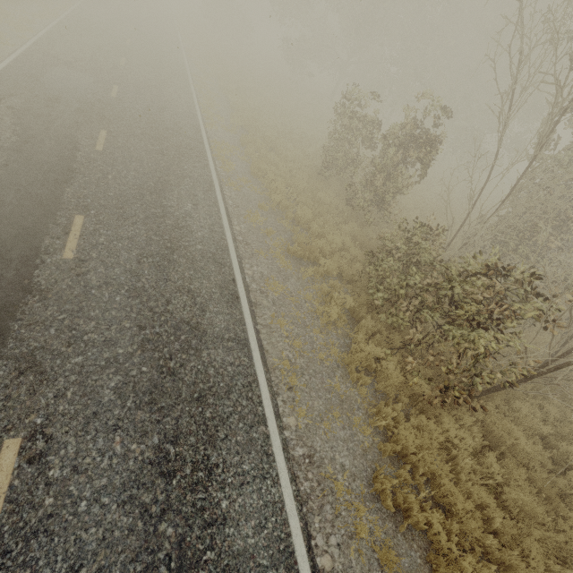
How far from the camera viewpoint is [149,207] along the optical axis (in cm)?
798

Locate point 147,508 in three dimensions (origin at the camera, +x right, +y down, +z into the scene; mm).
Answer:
(-1832, 2927, 3770)

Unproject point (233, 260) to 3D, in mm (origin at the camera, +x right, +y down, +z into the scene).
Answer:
(-1458, -698, 7840)

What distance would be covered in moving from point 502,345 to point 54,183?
37.2ft

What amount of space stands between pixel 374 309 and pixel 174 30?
33.3m

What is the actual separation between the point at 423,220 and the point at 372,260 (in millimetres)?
6670

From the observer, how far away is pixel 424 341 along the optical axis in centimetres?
820

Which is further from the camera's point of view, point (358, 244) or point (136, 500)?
point (358, 244)

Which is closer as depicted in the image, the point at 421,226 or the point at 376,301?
the point at 376,301

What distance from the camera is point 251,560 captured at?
3.83 meters

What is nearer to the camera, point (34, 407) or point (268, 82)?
point (34, 407)

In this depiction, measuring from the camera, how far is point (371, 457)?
18.3 feet

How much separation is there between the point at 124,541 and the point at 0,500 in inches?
59.2

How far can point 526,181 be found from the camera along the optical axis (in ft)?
26.1

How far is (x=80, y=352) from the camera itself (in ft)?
15.6

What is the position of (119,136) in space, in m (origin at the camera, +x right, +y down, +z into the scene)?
(-5.82, -5.23, 9.99)

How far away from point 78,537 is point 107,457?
83 cm

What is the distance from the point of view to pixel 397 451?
18.5 feet

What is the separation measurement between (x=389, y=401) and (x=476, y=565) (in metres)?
2.76

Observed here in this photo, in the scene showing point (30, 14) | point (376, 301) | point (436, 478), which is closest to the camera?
point (436, 478)

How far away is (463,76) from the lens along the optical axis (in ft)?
80.8

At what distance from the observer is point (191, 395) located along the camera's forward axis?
497 centimetres

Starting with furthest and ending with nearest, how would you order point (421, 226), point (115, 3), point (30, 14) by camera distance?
1. point (115, 3)
2. point (30, 14)
3. point (421, 226)
